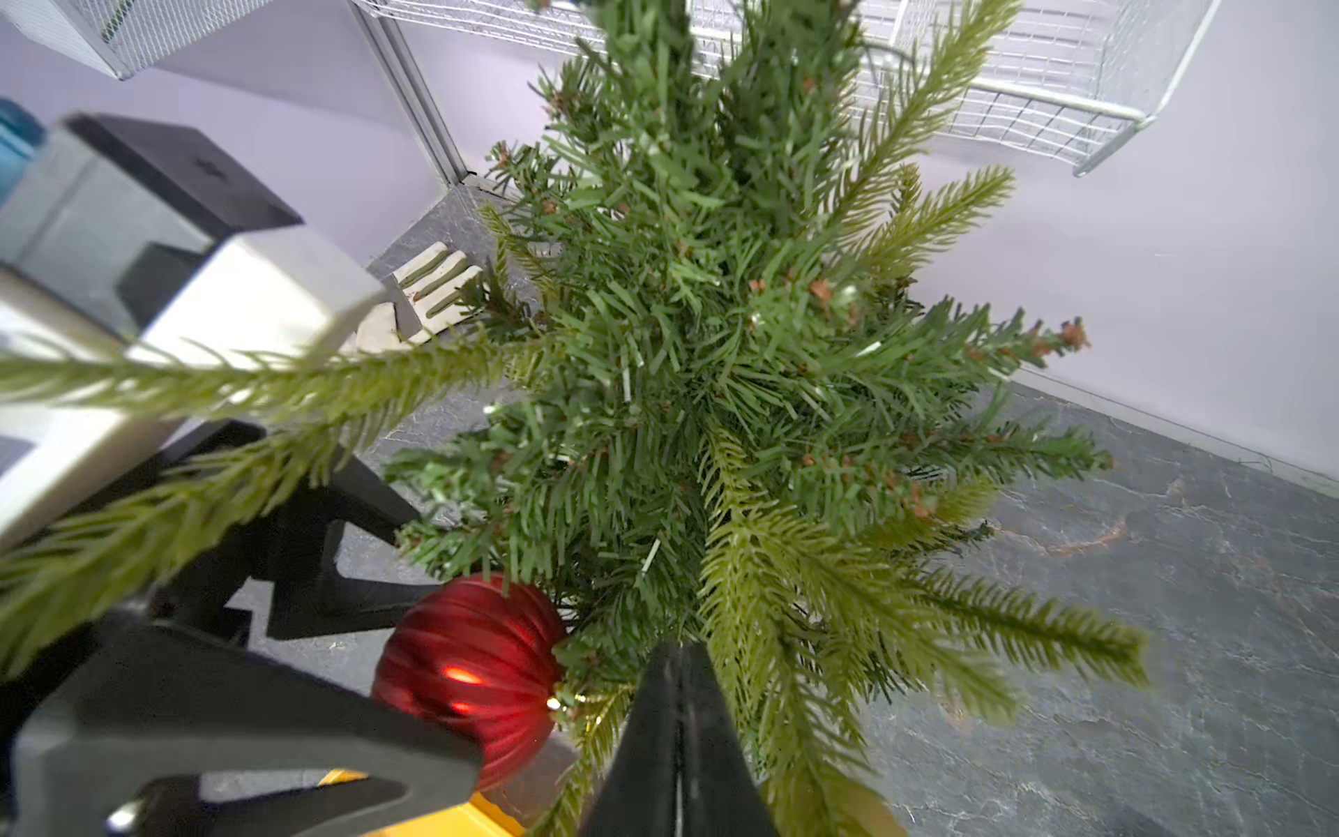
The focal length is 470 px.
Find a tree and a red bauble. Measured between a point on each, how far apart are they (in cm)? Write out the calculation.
Tree: at (736, 463), depth ≈ 15.9 cm
Red bauble: at (467, 669), depth ≈ 12.6 cm
Offset in the image plane ≈ 9.1 cm
Depth offset = 15.9 - 12.6 = 3.3 cm
Total distance = √(offset in the image plane² + depth offset²) = √(9.1² + 3.3²) = 9.7 cm
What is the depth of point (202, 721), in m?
0.091
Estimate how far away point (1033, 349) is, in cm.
12.3
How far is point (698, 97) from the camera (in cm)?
9.2
